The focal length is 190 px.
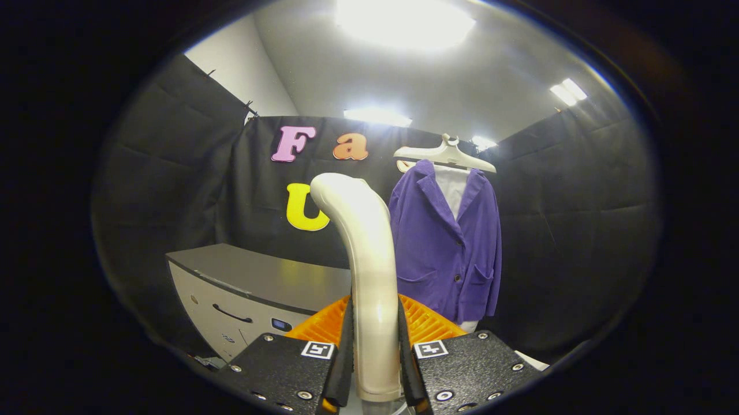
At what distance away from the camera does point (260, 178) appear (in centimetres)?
100.4

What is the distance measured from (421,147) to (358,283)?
135.8cm

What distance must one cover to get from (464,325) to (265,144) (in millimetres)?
1535

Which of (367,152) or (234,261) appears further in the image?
(367,152)

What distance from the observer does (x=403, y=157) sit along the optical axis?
623mm

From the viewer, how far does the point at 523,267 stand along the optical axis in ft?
2.329

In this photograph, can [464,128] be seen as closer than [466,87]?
No

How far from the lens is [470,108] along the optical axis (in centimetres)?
205.3

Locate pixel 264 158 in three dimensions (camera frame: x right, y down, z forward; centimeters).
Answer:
(-71.9, -42.3, 102.6)

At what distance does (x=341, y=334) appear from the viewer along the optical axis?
3.20 inches

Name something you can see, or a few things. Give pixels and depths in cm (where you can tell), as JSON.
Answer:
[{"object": "cream garment steamer", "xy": [365, 253], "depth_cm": 12.9}, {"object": "orange ribbed basket", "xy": [424, 323], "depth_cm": 9.3}, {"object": "white shirt", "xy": [452, 187], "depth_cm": 57.7}, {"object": "grey cabinet", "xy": [254, 288], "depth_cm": 31.3}, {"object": "pale hanger", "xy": [444, 154]}, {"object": "purple jacket", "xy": [447, 248], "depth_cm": 52.8}]

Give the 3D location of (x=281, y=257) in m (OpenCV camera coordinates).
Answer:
(-0.544, 0.283, 0.982)

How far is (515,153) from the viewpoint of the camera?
879 mm

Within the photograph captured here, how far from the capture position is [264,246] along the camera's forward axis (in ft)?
3.157

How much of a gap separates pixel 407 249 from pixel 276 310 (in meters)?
0.388

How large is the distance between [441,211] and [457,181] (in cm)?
15.5

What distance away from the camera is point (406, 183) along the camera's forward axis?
0.574 meters

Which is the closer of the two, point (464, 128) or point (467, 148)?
point (467, 148)
